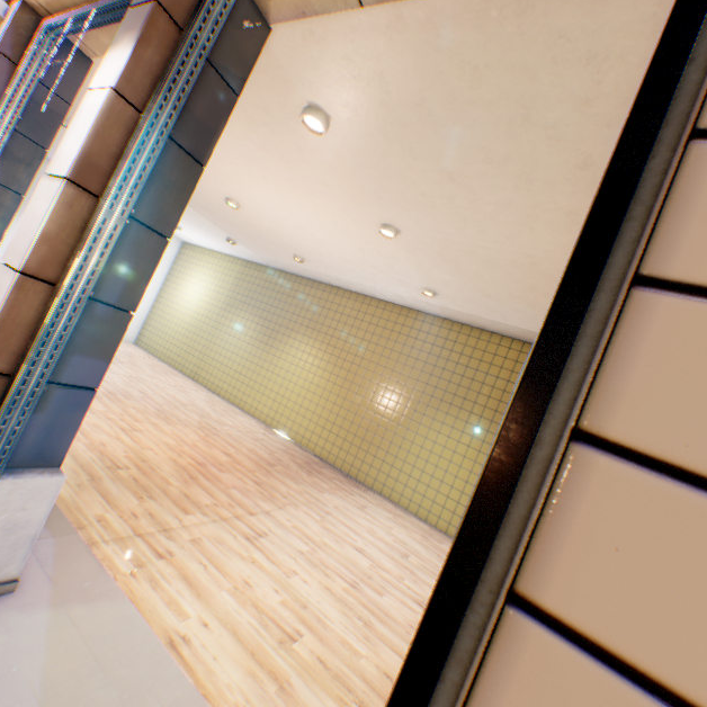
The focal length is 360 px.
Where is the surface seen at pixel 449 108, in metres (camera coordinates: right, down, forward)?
(0.75, -1.90, 2.80)

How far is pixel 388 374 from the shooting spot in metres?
8.91

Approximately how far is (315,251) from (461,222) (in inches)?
169

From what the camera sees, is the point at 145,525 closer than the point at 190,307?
Yes

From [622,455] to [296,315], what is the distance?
10.4 metres

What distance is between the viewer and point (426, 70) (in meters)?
2.57

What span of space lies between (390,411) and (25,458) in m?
7.08

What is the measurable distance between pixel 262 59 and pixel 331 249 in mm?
4242

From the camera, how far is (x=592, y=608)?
1.71 ft

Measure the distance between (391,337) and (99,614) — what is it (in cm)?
752

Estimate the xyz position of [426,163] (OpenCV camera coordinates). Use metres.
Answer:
(0.72, -1.86, 3.55)

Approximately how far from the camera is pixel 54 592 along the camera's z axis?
8.19 ft

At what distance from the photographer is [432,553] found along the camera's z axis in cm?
614

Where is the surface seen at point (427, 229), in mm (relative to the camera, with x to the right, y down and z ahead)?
(987, -1657, 4809)

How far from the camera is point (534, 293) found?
17.4 ft

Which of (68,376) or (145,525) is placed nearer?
(68,376)

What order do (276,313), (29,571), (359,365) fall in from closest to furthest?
1. (29,571)
2. (359,365)
3. (276,313)

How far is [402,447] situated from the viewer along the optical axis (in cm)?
830

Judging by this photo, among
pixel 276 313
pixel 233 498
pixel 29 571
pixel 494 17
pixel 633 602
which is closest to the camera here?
pixel 633 602

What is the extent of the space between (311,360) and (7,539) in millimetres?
7897

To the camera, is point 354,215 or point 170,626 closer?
point 170,626

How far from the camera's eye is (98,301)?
7.58 ft

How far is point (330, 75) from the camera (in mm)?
3001
